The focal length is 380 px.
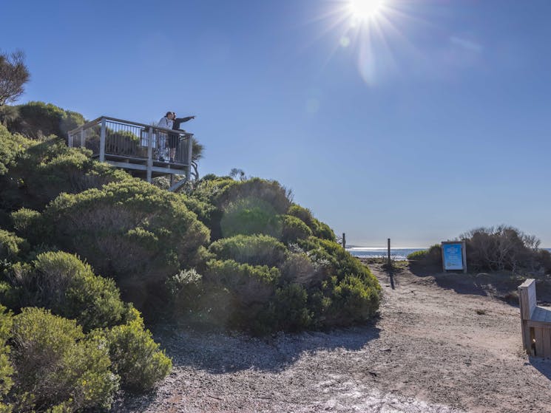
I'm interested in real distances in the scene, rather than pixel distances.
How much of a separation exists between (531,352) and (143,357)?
5.58 meters

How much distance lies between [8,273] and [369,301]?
5568mm

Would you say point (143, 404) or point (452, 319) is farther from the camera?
point (452, 319)

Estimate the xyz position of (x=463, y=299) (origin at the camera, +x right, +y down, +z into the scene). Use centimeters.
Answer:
(561, 278, 1130)

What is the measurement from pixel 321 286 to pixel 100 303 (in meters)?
3.95

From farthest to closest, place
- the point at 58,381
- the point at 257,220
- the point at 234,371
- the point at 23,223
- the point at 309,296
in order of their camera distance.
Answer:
the point at 257,220, the point at 309,296, the point at 23,223, the point at 234,371, the point at 58,381

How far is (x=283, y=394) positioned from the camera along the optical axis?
3688 millimetres

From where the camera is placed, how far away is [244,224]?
7703 mm

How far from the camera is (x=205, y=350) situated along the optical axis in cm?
464

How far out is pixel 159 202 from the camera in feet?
18.9

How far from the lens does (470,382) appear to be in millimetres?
4336

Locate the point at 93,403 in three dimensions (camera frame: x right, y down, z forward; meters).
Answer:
(-1.34, 1.45, 2.78)

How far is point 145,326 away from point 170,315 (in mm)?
408

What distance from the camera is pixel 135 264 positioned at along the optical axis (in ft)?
16.5

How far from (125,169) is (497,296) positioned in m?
11.8

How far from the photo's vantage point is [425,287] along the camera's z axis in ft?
42.3

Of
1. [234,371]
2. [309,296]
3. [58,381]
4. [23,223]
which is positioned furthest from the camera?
[309,296]

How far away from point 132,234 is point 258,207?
142 inches

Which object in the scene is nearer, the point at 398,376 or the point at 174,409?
the point at 174,409

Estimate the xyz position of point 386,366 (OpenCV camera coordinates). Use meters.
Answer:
(1.40, 2.01, 4.77)

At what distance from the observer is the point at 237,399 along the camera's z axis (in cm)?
350

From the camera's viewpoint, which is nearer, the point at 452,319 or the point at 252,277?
the point at 252,277

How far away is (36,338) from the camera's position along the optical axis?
2729mm
